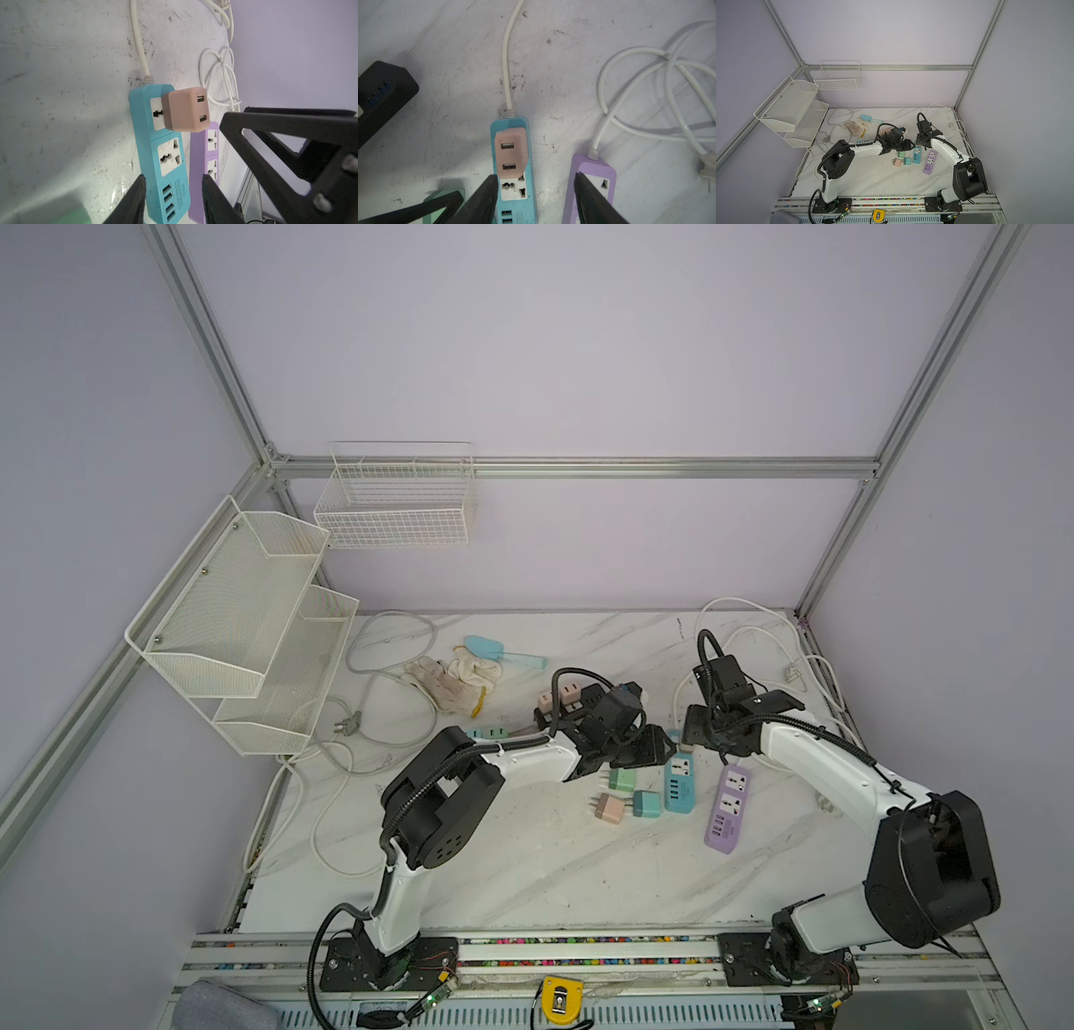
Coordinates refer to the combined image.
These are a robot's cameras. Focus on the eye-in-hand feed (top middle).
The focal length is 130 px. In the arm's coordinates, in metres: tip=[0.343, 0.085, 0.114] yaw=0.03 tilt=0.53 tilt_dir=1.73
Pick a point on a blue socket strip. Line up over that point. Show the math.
Blue socket strip: pixel (515, 195)
Spot straight below the gripper: (538, 147)
Error right in the picture ≈ -0.029 m
Error up in the picture ≈ -0.050 m
Picture right, in the arm's axes = (cos(yaw), sin(yaw)) = (cos(0.03), sin(0.03)) = (1.000, 0.030)
Picture up, in the arm's axes = (-sin(yaw), cos(yaw)) = (-0.030, 1.000)
Move = error right × picture right + error up × picture up = -0.029 × (1.000, 0.030) + (-0.050) × (-0.030, 1.000) = (-0.028, -0.051) m
New position = tip + move = (0.343, 0.085) + (-0.028, -0.051) = (0.315, 0.034) m
Distance to move = √((-0.028)² + (-0.051)²) = 0.058 m
Lined up before the move (within 0.02 m)? 0.058 ≥ 0.02, so no
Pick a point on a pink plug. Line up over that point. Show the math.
Pink plug: pixel (510, 153)
Spot straight below the gripper: (538, 147)
Error right in the picture ≈ -0.024 m
Error up in the picture ≈ 0.013 m, after correcting for the viewing angle (in raw pixels, the point is below the landing spot)
Picture right, in the arm's axes = (cos(yaw), sin(yaw)) = (cos(0.03), sin(0.03)) = (1.000, 0.030)
Picture up, in the arm's axes = (-sin(yaw), cos(yaw)) = (-0.030, 1.000)
Move = error right × picture right + error up × picture up = -0.024 × (1.000, 0.030) + 0.013 × (-0.030, 1.000) = (-0.024, 0.012) m
New position = tip + move = (0.343, 0.085) + (-0.024, 0.012) = (0.319, 0.097) m
Distance to move = √((-0.024)² + 0.012²) = 0.027 m
Lined up before the move (within 0.02 m)? 0.027 ≥ 0.02, so no
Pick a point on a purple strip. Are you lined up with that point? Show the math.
Purple strip: pixel (592, 172)
Spot straight below the gripper: (538, 147)
Error right in the picture ≈ 0.070 m
Error up in the picture ≈ -0.022 m
Picture right, in the arm's axes = (cos(yaw), sin(yaw)) = (cos(0.03), sin(0.03)) = (1.000, 0.030)
Picture up, in the arm's axes = (-sin(yaw), cos(yaw)) = (-0.030, 1.000)
Move = error right × picture right + error up × picture up = 0.070 × (1.000, 0.030) + (-0.022) × (-0.030, 1.000) = (0.071, -0.020) m
New position = tip + move = (0.343, 0.085) + (0.071, -0.020) = (0.414, 0.065) m
Distance to move = √(0.071² + (-0.020)²) = 0.074 m
Lined up (within 0.02 m)? 0.074 ≥ 0.02, so no
